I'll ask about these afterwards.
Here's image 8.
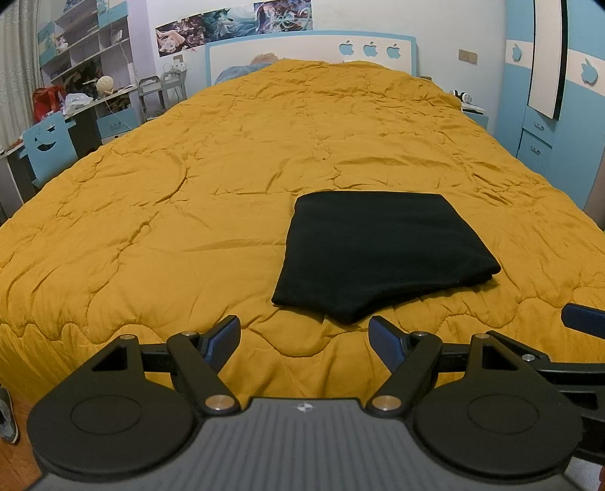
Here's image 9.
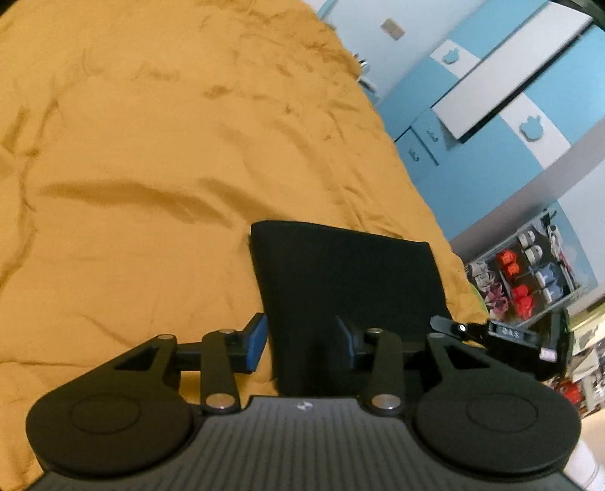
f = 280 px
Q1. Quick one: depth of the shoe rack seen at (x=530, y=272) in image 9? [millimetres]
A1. The camera is 1130 mm from the shoe rack seen at (x=530, y=272) in image 9.

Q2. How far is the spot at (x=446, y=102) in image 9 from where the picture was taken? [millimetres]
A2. Approximately 1384 mm.

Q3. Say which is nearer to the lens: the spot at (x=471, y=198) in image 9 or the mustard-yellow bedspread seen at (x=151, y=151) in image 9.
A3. Looks like the mustard-yellow bedspread seen at (x=151, y=151) in image 9.

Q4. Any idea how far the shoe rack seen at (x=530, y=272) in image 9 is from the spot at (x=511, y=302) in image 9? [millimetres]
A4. About 190 mm apart.

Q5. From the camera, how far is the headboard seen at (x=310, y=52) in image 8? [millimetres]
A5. Somewhere near 1716 mm.

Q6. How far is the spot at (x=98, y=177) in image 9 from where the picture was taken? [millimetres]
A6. The camera is 167 mm from the spot at (x=98, y=177) in image 9.

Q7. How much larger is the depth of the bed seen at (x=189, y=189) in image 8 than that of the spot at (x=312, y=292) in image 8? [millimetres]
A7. 294 mm, approximately.

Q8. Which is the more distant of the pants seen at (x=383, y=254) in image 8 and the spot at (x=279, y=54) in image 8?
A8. Farther: the spot at (x=279, y=54) in image 8

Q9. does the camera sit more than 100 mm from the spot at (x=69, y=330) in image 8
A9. yes

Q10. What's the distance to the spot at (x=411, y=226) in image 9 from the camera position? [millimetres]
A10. 424 mm or so.

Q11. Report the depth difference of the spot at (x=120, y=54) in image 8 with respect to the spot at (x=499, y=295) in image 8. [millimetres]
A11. Close to 1307 mm.

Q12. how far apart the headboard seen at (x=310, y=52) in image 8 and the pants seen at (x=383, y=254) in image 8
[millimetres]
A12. Approximately 1999 mm.

